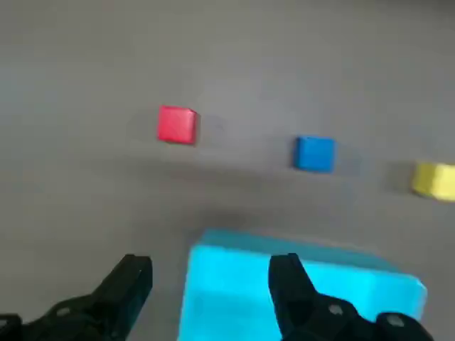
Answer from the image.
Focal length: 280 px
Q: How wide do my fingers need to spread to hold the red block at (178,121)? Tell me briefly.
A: Best guess: 0.054 m.
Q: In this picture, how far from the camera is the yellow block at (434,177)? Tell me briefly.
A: I'd say 0.413 m.
